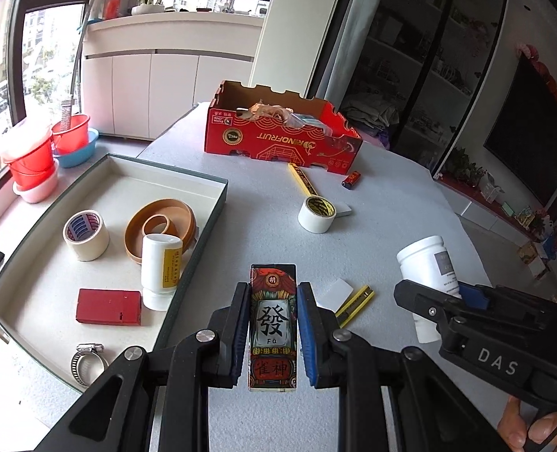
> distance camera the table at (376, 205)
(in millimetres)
Close to 428 mm.
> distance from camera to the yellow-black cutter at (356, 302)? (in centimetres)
25.4 cm, roughly.
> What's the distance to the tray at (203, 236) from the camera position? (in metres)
About 0.247 m.
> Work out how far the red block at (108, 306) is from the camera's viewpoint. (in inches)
6.6 in, roughly.
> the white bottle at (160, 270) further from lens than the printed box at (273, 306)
yes
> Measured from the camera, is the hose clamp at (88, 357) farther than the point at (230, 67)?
no
